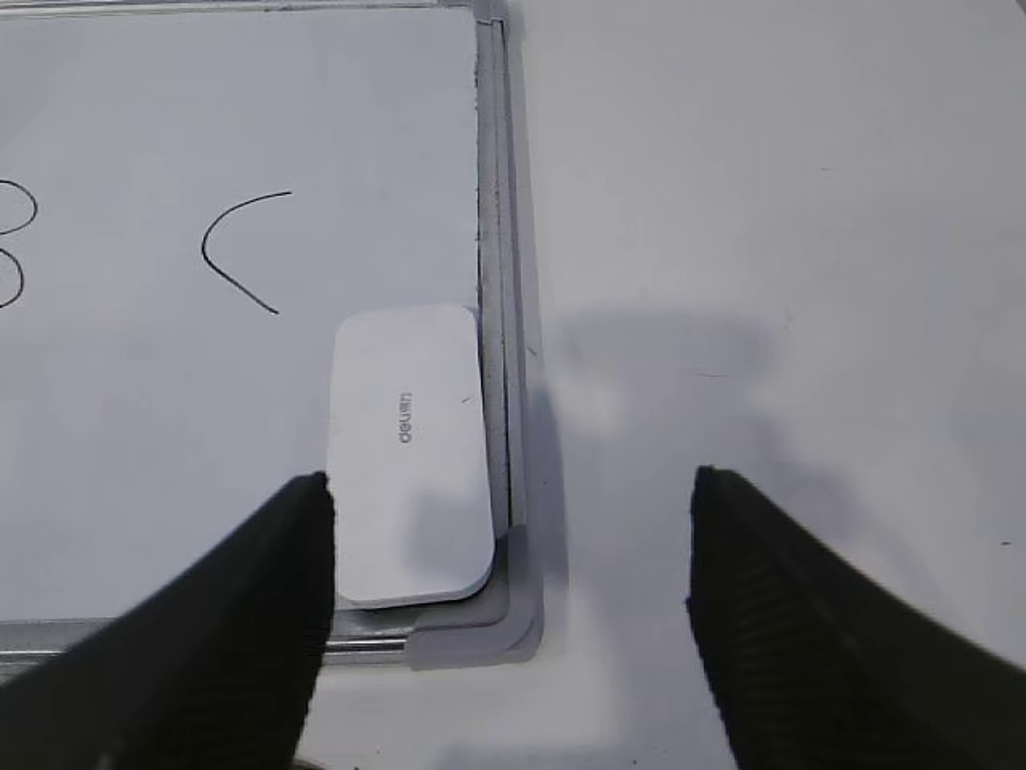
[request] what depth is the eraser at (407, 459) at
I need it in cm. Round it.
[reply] 29
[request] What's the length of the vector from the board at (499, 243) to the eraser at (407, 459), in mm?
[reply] 148
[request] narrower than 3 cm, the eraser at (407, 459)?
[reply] no
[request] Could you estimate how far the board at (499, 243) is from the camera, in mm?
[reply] 401
